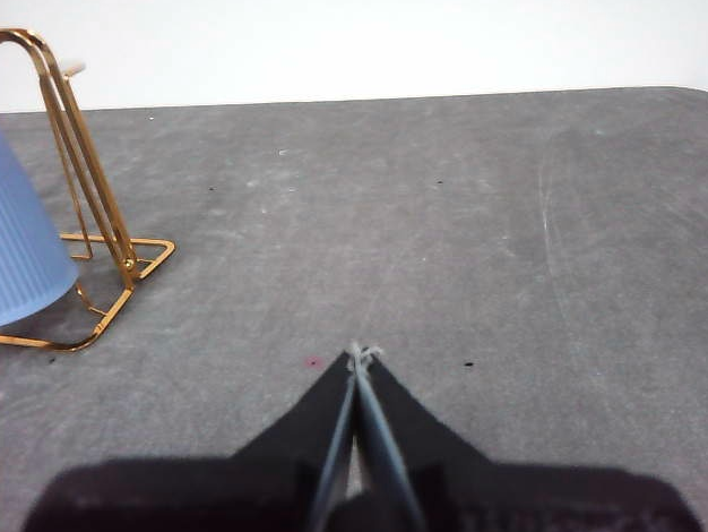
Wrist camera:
<question>Say whether the blue cup @ column 19, row 249 is located less than 10 centimetres from the camera that shot this. Format: JSON</question>
<answer>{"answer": false}</answer>
<question>I'd like the distance from the camera to the spot at column 231, row 418. (Unit: centimeters) Format: JSON</question>
<answer>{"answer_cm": 26.6}</answer>
<question>In the actual world, the blue cup @ column 19, row 249 is how far from the spot at column 279, row 142 in centimeters? Format: JSON</question>
<answer>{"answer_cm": 36.5}</answer>
<question>which is deeper the spot at column 688, row 349 or the spot at column 279, row 142
Format: JSON</question>
<answer>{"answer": "spot at column 279, row 142"}</answer>
<question>Tell me how far it is between the spot at column 569, row 243 and the spot at column 459, row 421. (Unit: centimeters) Format: JSON</question>
<answer>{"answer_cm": 19.3}</answer>
<question>how far behind the spot at column 459, row 421, depth-wise, is the spot at column 569, row 243 in centimeters? Format: JSON</question>
<answer>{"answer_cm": 12.8}</answer>
